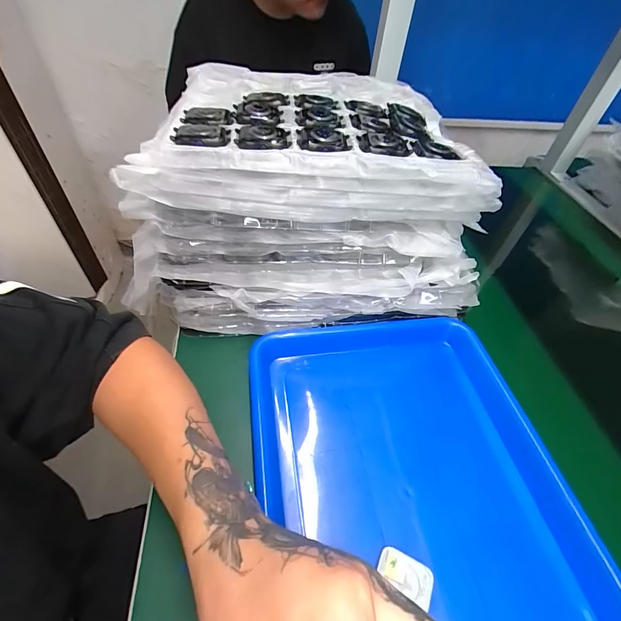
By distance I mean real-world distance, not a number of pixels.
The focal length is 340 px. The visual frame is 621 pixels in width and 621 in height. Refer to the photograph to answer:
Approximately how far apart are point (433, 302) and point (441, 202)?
105 mm

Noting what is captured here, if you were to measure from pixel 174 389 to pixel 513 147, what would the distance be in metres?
1.483

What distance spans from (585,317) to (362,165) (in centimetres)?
60.9

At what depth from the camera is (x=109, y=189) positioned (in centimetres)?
130.1

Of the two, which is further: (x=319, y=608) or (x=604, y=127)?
(x=604, y=127)

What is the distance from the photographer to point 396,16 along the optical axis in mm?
501

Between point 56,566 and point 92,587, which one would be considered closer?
point 56,566

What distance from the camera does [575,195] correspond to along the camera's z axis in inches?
26.76

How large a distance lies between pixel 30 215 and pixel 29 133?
0.231m

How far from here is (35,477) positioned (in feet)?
0.892

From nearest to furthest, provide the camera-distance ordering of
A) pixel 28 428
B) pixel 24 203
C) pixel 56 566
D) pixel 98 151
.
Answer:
pixel 28 428 → pixel 56 566 → pixel 24 203 → pixel 98 151

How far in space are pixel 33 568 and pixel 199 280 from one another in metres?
0.265

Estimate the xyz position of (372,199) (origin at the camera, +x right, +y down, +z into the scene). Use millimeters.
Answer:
(56, -101, 304)

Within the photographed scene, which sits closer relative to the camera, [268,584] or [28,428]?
[268,584]

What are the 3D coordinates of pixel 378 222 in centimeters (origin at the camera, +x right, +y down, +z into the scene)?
(6.6, -8.5, 32.4)

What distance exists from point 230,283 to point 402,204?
7.17 inches

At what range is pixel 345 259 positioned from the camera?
1.155 feet

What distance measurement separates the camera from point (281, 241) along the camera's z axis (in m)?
0.337

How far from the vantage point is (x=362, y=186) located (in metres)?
0.297

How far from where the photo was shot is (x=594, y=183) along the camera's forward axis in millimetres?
662

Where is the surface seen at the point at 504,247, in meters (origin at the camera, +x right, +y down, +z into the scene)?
(0.490, -0.158, 0.846)

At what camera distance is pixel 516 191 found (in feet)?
2.501

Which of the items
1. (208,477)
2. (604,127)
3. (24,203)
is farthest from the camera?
(24,203)
